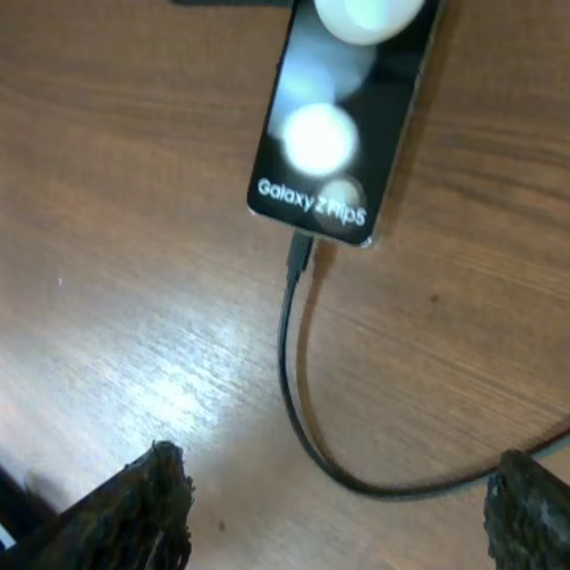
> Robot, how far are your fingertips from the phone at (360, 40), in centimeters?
roughly 21.3 centimeters
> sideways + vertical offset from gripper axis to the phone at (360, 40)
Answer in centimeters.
right by 0.6 centimeters and up by 7.5 centimeters
